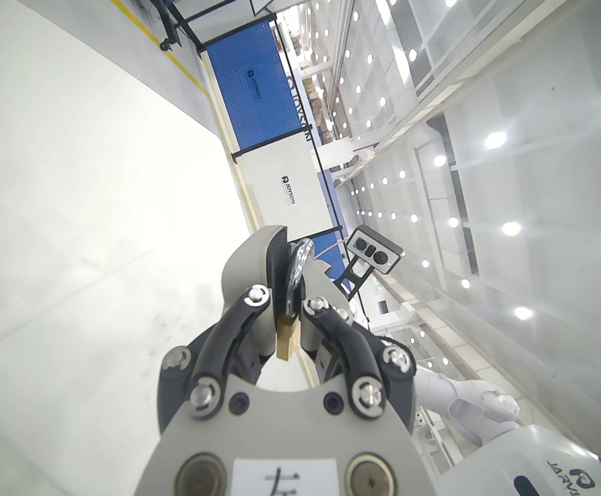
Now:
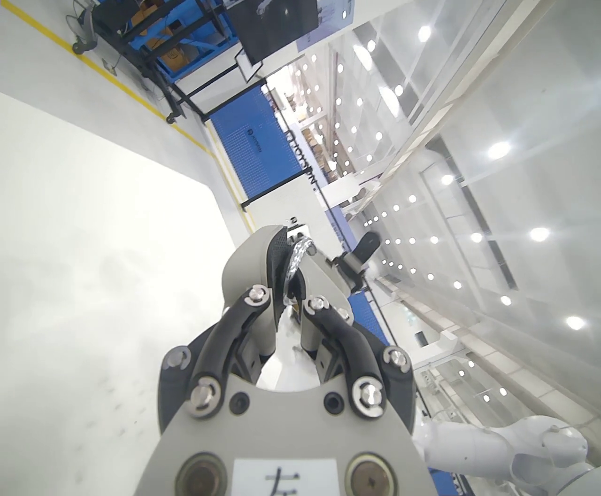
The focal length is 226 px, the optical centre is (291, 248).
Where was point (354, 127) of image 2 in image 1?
[358, 87]
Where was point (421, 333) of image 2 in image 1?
[384, 302]
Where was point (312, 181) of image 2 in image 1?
[308, 141]
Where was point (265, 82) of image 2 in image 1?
[274, 18]
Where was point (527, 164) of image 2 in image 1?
[518, 160]
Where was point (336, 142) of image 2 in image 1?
[337, 99]
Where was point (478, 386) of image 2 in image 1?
[424, 353]
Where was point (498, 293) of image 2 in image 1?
[460, 276]
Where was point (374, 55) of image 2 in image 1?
[394, 10]
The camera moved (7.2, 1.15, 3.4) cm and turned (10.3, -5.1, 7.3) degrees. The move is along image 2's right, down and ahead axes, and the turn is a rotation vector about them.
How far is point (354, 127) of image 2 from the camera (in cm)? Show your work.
Match in image 1: (358, 87)
Lens distortion: small
Without the rotation = (358, 87) rotated by (-10.3, 5.1, -7.3) degrees = (355, 131)
Shift in y = 131 − 127 = 4 px, too small to triangulate
Depth ≈ 739.8 cm
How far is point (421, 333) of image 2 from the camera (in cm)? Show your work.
Match in image 1: (384, 302)
Lens distortion: small
Without the rotation = (384, 302) rotated by (-10.3, 5.1, -7.3) degrees = (425, 336)
Shift in x = 425 − 421 = 4 px, too small to triangulate
Depth ≈ 680.0 cm
